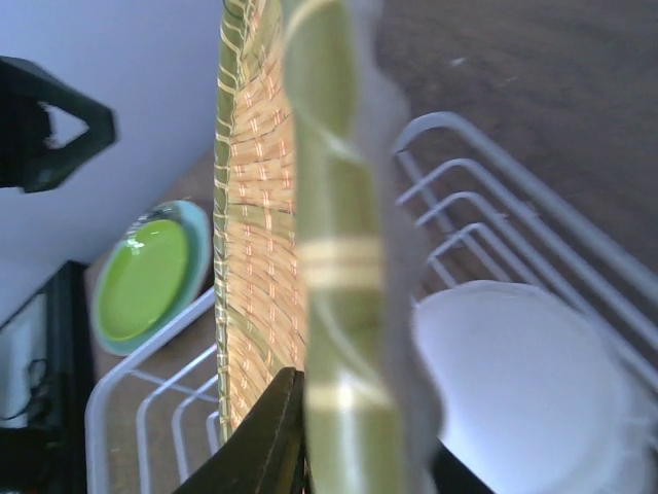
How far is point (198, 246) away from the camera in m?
0.45

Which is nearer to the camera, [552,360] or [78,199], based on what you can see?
[552,360]

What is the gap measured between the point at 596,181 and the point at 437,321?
0.16m

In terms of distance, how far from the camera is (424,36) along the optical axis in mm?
432

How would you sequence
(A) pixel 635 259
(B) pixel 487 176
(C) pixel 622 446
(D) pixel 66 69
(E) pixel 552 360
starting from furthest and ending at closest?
(D) pixel 66 69 → (B) pixel 487 176 → (A) pixel 635 259 → (E) pixel 552 360 → (C) pixel 622 446

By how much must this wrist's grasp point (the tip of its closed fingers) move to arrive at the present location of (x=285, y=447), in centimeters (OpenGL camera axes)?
(-0.8, 0.5, 3.7)

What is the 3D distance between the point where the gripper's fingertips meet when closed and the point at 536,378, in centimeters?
14.2

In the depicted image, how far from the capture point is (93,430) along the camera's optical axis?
0.26 m

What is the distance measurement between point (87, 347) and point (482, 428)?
50.6cm

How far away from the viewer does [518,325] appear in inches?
8.16

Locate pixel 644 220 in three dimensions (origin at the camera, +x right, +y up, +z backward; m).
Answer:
(0.203, 0.017, -0.254)

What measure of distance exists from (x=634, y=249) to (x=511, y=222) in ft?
0.25

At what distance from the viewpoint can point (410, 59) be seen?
1.405 feet

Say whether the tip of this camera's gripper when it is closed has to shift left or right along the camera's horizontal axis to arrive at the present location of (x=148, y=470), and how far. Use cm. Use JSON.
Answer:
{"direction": "left", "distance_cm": 17.1}

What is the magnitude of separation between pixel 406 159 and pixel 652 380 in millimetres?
244

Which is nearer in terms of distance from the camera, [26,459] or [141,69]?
[26,459]

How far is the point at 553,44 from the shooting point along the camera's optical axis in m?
0.34

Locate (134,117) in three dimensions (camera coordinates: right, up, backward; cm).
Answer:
(-27.1, 18.2, -56.0)

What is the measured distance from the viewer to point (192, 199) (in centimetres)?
52.9

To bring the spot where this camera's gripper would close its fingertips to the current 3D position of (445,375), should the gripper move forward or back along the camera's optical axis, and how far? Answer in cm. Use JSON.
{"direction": "forward", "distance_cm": 12.1}

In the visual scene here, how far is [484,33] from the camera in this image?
0.39 meters

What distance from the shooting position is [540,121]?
1.050 feet

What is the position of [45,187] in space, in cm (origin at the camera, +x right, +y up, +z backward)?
(-15.0, 3.2, -21.1)

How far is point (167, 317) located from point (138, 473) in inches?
5.90

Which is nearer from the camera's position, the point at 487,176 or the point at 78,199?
the point at 487,176

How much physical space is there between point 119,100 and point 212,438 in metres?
0.45

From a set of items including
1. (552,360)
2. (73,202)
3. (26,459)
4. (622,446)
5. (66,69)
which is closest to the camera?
(622,446)
